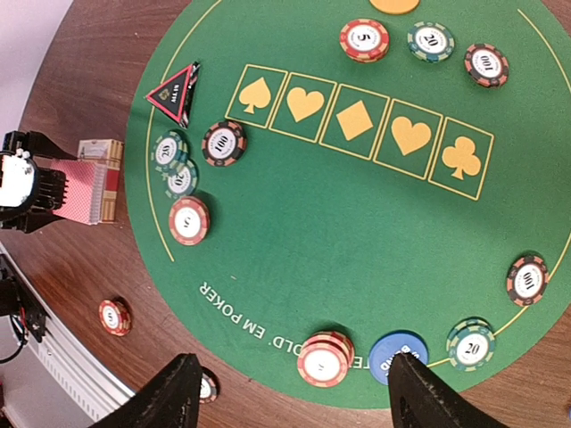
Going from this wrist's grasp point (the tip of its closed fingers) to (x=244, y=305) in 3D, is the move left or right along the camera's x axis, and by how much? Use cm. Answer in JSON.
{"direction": "left", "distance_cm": 4.0}

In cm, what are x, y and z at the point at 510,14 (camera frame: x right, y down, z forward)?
(20.8, -18.6, 18.9)

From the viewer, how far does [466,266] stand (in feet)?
0.664

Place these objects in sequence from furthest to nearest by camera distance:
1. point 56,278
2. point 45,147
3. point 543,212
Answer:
point 56,278 → point 45,147 → point 543,212

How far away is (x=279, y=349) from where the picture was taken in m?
0.240

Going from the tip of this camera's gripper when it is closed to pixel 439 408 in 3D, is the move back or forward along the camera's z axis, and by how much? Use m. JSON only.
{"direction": "back", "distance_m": 0.032}

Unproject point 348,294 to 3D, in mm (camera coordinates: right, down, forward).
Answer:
(45, 64, 227)

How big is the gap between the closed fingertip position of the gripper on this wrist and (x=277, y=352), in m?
0.163

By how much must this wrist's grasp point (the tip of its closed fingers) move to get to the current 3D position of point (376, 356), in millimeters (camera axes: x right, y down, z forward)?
(67, 60, 123)

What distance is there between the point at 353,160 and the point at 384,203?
0.041 metres

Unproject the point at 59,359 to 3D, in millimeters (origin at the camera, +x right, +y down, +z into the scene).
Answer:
(-357, 229, 334)

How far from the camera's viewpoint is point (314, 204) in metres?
0.236

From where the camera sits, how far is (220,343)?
0.256 meters

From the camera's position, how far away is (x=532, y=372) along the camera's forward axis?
179 mm

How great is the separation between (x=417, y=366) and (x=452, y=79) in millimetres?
223

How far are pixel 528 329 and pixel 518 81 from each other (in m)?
0.209

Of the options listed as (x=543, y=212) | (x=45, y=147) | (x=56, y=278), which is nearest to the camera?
(x=543, y=212)

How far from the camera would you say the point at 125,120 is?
0.301 metres

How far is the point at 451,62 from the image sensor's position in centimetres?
20.7

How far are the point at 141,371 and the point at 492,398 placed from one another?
1.192 feet

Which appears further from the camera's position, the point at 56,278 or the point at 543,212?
the point at 56,278

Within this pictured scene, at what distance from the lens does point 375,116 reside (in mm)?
225

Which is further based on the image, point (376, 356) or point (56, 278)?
point (56, 278)

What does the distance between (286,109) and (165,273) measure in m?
0.190

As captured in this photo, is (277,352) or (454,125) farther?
(277,352)

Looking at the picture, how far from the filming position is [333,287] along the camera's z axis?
23.0cm

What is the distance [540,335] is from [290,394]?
22.6 centimetres
